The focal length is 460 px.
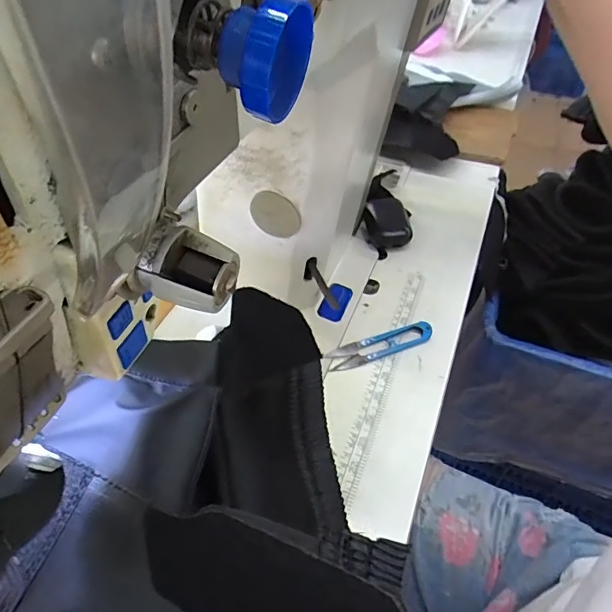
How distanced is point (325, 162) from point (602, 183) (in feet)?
1.673

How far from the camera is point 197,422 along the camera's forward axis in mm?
252

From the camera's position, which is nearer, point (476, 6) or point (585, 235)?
point (585, 235)

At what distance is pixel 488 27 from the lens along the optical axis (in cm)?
156.5

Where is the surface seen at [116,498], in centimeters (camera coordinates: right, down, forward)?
(-8.7, 8.9, 21.2)

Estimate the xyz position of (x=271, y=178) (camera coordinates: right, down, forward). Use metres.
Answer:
(-0.028, -0.104, 0.374)

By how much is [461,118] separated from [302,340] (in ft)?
2.200

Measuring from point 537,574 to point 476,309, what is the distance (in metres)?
0.380

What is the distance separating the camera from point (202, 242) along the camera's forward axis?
0.414ft

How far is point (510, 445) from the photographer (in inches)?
35.71

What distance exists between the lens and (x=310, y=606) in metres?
0.206

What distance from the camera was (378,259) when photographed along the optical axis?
0.583 m

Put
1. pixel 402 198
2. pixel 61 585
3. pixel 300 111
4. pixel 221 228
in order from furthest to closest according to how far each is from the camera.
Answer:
pixel 402 198 → pixel 221 228 → pixel 300 111 → pixel 61 585

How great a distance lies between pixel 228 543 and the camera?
213mm

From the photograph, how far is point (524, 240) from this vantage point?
2.371ft

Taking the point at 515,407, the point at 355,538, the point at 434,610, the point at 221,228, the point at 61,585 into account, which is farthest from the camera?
the point at 515,407

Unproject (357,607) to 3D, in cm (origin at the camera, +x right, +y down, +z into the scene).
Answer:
(2.3, 13.6, 20.7)

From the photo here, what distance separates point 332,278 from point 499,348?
0.354 metres

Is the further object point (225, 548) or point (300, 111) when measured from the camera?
point (300, 111)

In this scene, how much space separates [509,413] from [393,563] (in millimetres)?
688

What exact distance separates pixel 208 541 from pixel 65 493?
2.70 inches

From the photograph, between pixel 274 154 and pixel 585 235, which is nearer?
pixel 274 154

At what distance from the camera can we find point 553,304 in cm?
74.4
